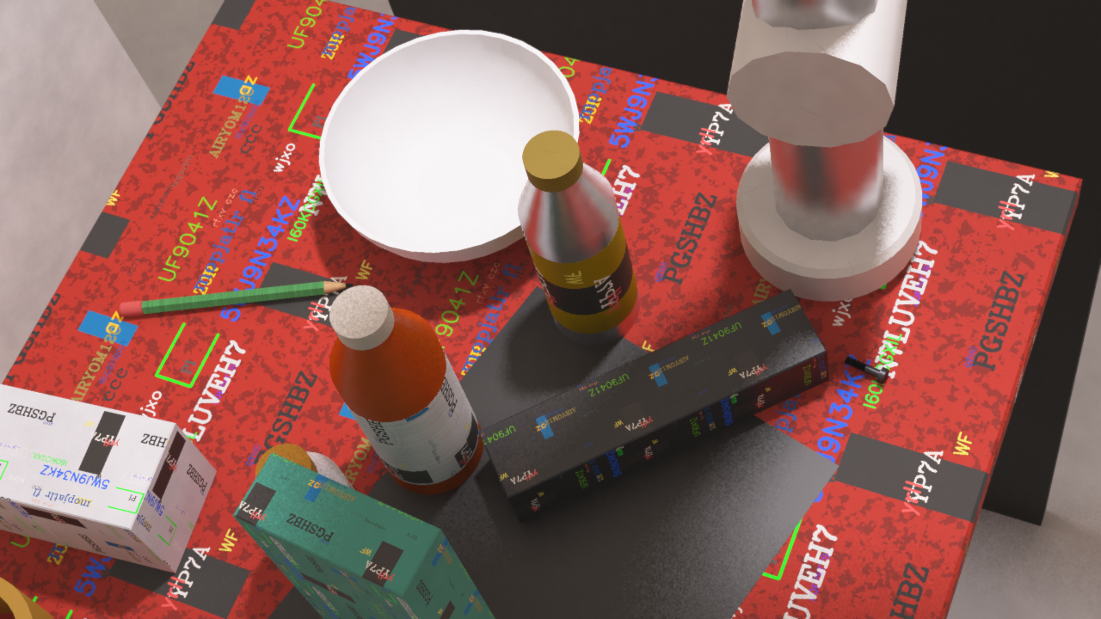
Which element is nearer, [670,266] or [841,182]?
[841,182]

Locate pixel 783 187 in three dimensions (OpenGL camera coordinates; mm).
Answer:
(130, 68, -964)

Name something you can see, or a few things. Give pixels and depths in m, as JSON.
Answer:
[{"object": "bolt", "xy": [869, 370], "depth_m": 0.978}]

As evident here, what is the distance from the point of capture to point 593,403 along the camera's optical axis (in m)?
0.962

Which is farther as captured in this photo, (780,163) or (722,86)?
(722,86)

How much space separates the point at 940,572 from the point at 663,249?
256 millimetres

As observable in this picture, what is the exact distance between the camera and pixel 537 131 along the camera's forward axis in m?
1.084

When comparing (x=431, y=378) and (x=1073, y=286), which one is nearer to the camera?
(x=431, y=378)

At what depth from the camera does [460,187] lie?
1087mm

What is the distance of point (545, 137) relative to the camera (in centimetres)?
89.7

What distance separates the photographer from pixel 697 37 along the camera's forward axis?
1324 mm

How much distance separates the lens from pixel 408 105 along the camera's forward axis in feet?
3.608

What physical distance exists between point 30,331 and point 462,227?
1.585 feet

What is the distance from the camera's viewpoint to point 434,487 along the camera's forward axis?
0.986 metres

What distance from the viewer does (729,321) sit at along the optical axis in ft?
3.189

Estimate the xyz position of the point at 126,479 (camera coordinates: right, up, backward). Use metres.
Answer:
(-0.233, -0.093, -0.952)

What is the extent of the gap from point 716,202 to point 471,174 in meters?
0.156

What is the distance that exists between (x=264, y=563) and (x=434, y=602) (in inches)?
8.02
